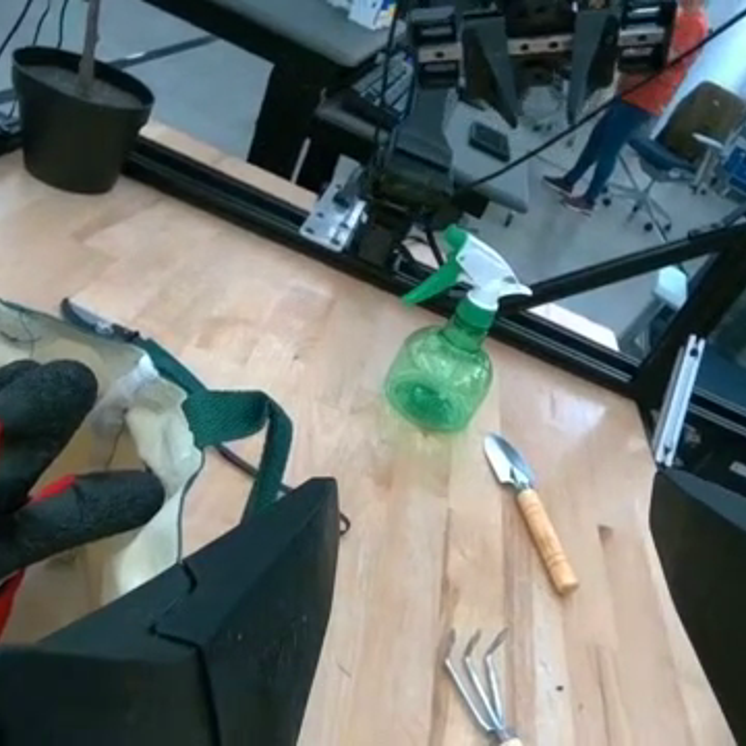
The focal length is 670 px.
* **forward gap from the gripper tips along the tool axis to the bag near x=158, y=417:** 165 mm
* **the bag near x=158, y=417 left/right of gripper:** left
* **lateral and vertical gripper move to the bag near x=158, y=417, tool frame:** 125 mm to the left; 57 mm down
